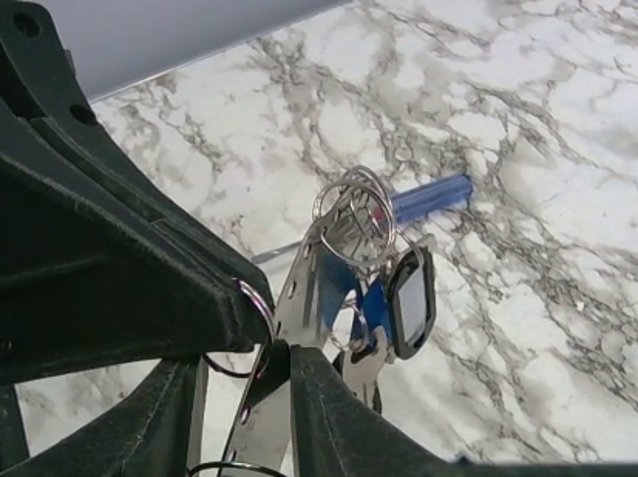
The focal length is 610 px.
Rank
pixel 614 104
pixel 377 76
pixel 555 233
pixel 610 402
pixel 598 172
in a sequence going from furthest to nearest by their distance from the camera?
pixel 377 76 > pixel 614 104 > pixel 598 172 > pixel 555 233 > pixel 610 402

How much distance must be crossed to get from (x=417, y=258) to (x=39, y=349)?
0.098 metres

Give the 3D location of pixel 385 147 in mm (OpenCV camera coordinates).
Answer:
(60, -83, 571)

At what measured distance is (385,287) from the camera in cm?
15.7

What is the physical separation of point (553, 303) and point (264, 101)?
0.347 m

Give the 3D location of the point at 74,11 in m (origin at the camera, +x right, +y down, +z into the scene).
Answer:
(-0.262, -0.244, 0.649)

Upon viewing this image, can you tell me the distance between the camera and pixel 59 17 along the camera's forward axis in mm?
645

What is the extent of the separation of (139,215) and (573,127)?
0.518 m

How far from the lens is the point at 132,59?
28.10 inches

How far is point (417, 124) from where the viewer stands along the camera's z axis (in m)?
0.588

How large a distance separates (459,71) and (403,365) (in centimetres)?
34.0

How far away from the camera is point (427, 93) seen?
61.7 centimetres

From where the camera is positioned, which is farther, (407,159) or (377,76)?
(377,76)

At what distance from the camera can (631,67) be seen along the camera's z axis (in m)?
0.614

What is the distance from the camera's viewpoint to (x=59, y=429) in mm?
413

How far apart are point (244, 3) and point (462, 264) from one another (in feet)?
1.469

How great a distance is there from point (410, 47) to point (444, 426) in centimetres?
42.6

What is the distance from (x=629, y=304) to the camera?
1.455 ft

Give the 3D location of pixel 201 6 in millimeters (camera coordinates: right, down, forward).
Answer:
(-138, -270, 717)

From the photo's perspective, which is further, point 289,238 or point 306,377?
point 289,238

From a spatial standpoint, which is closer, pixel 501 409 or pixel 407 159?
pixel 501 409

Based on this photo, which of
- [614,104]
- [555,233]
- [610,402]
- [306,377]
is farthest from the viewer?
[614,104]

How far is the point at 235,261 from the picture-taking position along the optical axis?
0.130 m
